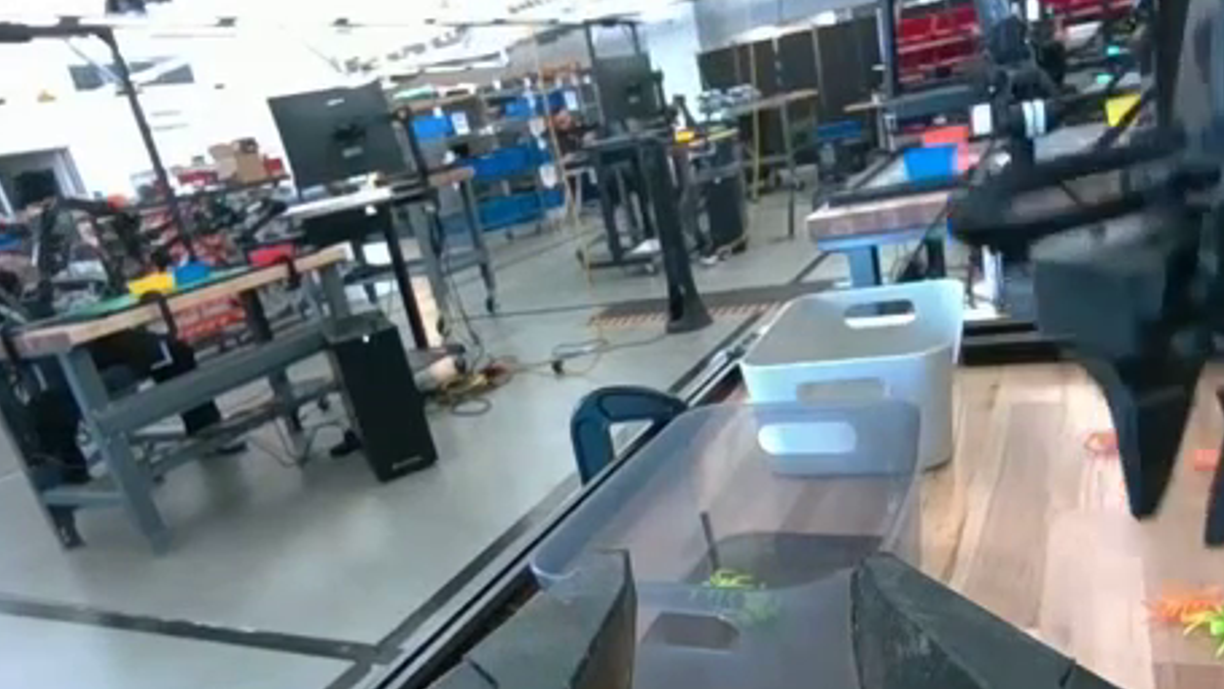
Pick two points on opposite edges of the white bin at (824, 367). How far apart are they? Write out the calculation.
Physical span ≈ 14.3 cm
Edge pixels: (746, 357), (950, 375)
Apparent span = √((950 − 746)² + (375 − 357)²) = 205 px
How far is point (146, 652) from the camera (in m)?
2.45
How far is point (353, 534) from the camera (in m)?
2.99
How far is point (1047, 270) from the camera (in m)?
0.31
